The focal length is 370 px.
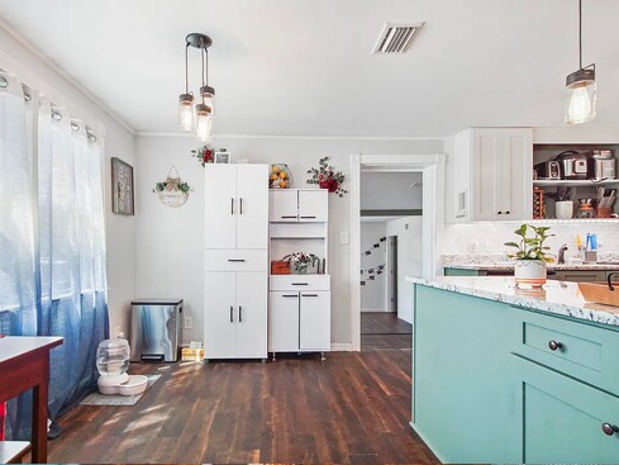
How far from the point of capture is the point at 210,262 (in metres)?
3.68

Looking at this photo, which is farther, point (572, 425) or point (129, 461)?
point (129, 461)

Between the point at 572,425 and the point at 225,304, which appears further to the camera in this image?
the point at 225,304

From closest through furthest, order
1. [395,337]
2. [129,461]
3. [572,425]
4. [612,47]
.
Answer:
[572,425], [129,461], [612,47], [395,337]

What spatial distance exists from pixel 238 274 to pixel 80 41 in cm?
232

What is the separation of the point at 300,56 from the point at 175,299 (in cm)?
278

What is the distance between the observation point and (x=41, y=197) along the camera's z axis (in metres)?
2.22

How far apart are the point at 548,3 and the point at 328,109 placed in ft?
5.75

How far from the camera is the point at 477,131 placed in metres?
4.00

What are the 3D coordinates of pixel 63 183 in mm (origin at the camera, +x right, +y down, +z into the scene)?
(-1715, -344, 2469)

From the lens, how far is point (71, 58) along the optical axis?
234cm

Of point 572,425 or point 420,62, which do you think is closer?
point 572,425

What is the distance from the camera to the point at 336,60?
2.46 meters

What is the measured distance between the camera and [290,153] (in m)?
4.20

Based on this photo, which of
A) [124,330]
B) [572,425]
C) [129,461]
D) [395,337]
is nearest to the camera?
[572,425]

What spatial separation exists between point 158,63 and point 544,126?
3.77 m

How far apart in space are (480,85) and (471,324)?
2032mm

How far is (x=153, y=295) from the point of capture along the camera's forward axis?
3967 millimetres

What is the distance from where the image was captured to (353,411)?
264 cm

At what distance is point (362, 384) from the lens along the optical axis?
318 centimetres

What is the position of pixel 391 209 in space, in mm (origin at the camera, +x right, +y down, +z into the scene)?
(1533, -432, 7170)

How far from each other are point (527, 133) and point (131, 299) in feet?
14.7

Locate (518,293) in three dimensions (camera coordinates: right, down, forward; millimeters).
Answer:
(834, 245, 1560)
